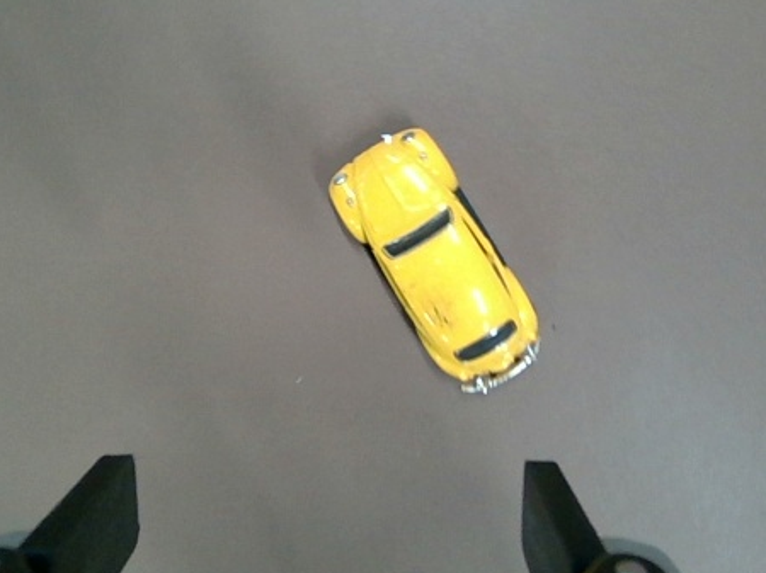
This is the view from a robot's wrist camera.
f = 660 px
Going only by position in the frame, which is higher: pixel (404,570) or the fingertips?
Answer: The fingertips.
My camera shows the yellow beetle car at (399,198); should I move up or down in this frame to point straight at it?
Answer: Up.
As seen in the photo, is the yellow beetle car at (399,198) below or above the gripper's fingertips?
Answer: Above.
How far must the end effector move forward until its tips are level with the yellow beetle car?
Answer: About 8.6 centimeters.
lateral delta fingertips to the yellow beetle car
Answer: 1.9 centimeters right.
